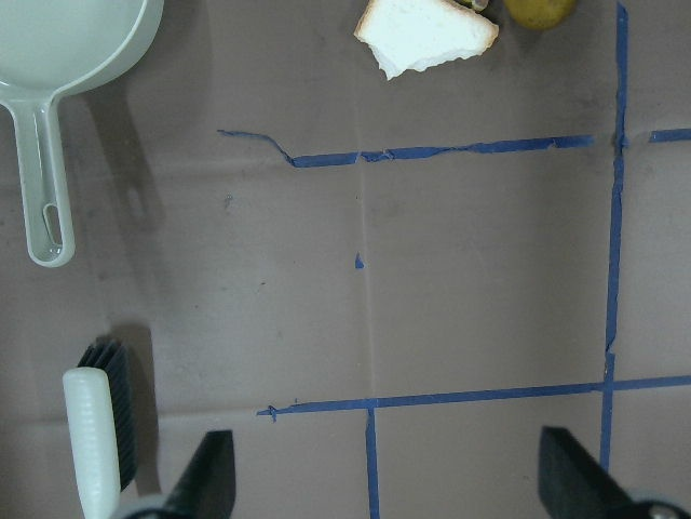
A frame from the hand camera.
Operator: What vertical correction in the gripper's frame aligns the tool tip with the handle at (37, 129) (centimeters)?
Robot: up 13.1 cm
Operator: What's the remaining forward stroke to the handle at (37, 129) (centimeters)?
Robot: 23.5 cm
